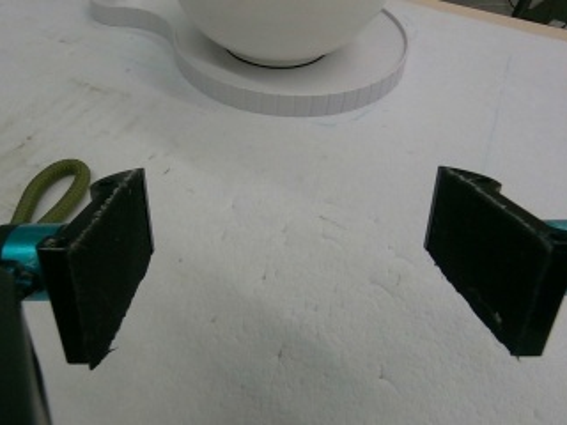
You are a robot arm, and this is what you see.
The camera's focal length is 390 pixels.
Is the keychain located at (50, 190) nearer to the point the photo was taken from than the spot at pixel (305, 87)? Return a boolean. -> True
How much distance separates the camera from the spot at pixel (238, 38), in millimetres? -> Close to 214 mm.
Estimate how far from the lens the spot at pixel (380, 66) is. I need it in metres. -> Estimated at 0.252 m.
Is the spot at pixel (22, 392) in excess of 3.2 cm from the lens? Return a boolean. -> True
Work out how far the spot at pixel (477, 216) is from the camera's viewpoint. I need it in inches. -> 3.6 in or so.
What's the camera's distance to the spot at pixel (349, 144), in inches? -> I'd estimate 8.7 in.
